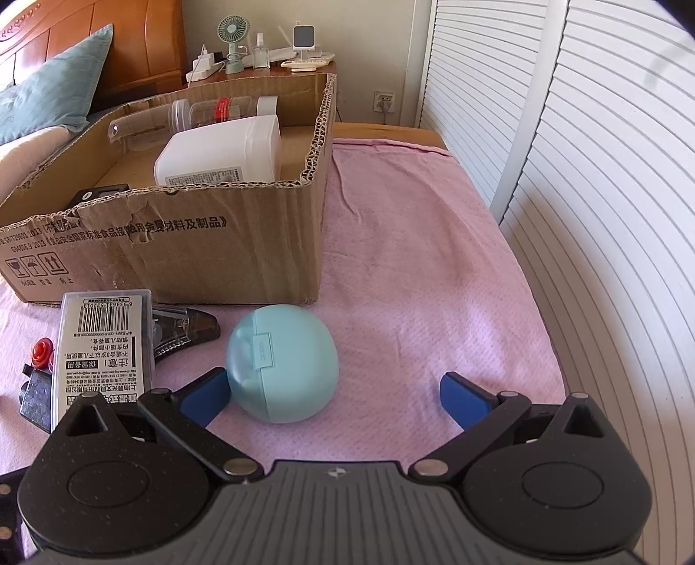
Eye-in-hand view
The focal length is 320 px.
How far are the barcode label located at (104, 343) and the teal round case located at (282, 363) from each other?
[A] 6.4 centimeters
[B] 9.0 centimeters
[B]
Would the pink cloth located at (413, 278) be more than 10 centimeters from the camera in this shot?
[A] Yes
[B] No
[A]
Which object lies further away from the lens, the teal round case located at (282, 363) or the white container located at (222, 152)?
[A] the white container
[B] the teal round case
[A]
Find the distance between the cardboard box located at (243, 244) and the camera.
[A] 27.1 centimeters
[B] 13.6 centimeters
[B]
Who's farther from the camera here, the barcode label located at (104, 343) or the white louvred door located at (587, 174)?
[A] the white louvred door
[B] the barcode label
[A]
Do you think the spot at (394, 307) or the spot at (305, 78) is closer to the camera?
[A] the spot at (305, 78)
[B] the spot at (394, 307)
[B]
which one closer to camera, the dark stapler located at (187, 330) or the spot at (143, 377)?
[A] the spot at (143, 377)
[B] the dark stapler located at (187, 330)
[A]
